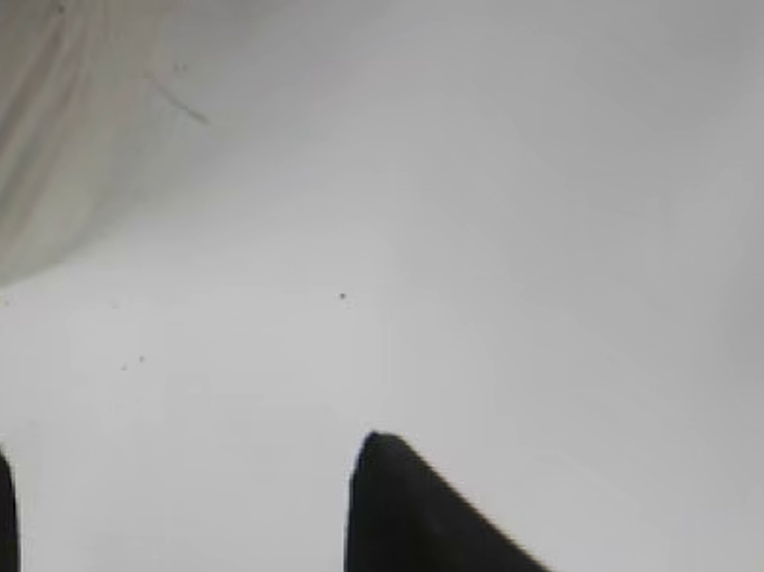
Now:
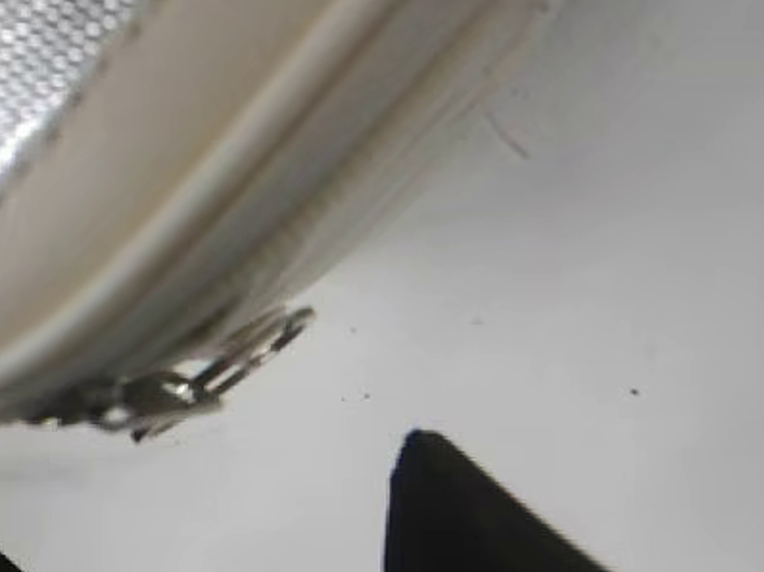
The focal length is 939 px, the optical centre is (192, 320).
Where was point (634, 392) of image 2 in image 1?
[346, 294]
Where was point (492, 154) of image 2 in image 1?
[175, 126]
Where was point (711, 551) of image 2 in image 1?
[445, 410]
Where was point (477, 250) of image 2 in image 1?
[189, 210]
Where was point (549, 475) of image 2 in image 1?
[303, 382]
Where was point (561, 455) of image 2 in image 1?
[306, 364]
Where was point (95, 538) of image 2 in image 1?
out of view
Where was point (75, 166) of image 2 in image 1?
out of view
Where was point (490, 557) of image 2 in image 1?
on the gripper
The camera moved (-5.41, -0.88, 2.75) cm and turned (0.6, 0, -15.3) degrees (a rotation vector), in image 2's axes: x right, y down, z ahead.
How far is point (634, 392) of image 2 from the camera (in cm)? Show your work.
Match in image 1: (346, 294)
Lens distortion: small
Corrected for the turn = (346, 294) rotated by (-0.6, 0, 15.3) degrees = (346, 345)
Parallax in x = 346 - 634 = -288 px
Pixels from centre = 346 - 192 = 154 px
Depth = (focal length × move right - pixels from centre × move ahead) / parallax = (939 × (-5.41) - 154 × 2.75) / (-288) = (-5079.99 - 423.5) / (-288) = -5503.49 / (-288) = 19.1 cm
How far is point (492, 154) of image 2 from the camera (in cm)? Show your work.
Match in image 1: (175, 126)
Lens distortion: small
Corrected for the turn = (175, 126) rotated by (-0.6, 0, 15.3) degrees = (225, 138)
Parallax in x = 225 - 492 = -267 px
Pixels from centre = 225 - 192 = 33 px
Depth = (focal length × move right - pixels from centre × move ahead) / parallax = (939 × (-5.41) - 33 × 2.75) / (-267) = (-5079.99 - 90.75) / (-267) = -5170.74 / (-267) = 19.4 cm
